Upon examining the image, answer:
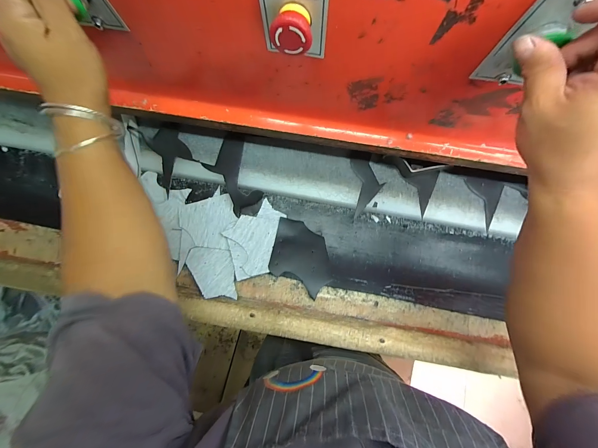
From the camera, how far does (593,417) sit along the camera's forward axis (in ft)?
0.658

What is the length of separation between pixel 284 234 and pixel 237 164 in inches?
5.87

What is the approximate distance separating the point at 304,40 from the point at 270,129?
177 mm

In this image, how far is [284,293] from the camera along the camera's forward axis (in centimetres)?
43.7

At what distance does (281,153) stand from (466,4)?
1.006 feet

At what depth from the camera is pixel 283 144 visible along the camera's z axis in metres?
0.452

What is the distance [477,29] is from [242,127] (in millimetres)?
306

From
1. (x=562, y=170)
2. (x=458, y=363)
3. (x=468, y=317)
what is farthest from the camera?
(x=468, y=317)

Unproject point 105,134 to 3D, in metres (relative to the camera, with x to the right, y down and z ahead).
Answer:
(-0.190, -0.088, 0.255)

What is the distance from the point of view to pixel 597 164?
0.606 ft

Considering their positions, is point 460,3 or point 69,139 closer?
point 460,3

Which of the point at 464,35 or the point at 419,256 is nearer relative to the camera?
the point at 464,35

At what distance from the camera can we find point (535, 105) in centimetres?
19.4

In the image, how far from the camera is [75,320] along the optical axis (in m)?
0.230

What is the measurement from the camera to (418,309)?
0.431 meters

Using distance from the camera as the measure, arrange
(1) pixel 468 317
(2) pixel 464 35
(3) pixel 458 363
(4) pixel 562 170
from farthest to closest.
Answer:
(1) pixel 468 317 > (3) pixel 458 363 > (2) pixel 464 35 > (4) pixel 562 170

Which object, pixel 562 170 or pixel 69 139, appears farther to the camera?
pixel 69 139

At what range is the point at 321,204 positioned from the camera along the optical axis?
477 mm

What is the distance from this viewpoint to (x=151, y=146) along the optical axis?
452 millimetres

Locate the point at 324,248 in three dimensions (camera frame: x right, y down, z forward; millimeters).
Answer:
(45, 44, 459)

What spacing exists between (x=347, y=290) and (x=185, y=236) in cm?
29.4

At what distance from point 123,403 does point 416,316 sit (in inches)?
15.89

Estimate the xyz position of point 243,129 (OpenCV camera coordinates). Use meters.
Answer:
(-0.089, -0.150, 0.410)
